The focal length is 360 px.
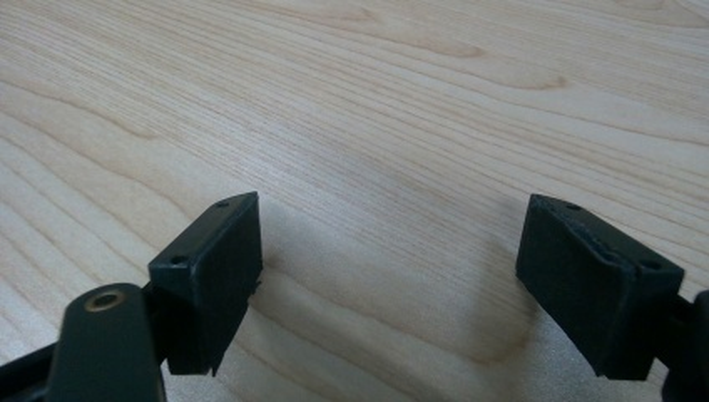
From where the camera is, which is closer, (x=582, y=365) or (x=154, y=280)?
(x=154, y=280)

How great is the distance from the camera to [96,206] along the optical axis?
11.4 cm

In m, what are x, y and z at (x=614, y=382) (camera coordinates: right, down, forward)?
(0.063, 0.044, 0.087)

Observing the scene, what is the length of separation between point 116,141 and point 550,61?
165 mm

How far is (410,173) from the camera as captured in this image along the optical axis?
119 millimetres

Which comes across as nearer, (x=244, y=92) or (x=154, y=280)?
(x=154, y=280)

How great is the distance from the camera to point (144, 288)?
0.212 feet

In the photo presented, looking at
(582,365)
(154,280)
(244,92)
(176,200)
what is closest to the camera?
(154,280)

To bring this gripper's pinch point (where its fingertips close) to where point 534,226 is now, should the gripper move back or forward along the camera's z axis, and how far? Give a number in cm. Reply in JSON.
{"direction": "back", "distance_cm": 2.9}

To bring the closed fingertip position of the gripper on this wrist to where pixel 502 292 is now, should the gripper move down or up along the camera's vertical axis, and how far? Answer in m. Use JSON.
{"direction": "down", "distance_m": 0.019}

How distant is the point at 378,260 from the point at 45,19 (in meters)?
0.179

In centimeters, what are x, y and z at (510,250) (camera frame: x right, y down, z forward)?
(4.6, 1.5, 10.6)

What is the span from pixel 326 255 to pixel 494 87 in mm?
89

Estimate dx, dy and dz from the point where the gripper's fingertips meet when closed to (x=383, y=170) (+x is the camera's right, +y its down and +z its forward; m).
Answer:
(0.001, -0.017, 0.007)

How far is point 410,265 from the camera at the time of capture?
10.4cm

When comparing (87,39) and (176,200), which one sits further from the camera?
(87,39)

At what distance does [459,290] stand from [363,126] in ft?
0.208

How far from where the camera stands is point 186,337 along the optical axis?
0.207 ft

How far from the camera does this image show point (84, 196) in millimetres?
116

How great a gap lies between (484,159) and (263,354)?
9.0cm

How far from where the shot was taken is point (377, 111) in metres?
0.131

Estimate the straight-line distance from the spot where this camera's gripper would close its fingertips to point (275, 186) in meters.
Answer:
0.036

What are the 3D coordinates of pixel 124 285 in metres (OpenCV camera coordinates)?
(-0.040, 0.015, 0.062)

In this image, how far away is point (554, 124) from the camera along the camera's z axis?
12.8cm

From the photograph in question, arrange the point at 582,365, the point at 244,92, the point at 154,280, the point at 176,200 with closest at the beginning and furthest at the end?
the point at 154,280 < the point at 582,365 < the point at 176,200 < the point at 244,92

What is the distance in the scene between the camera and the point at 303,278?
103 millimetres
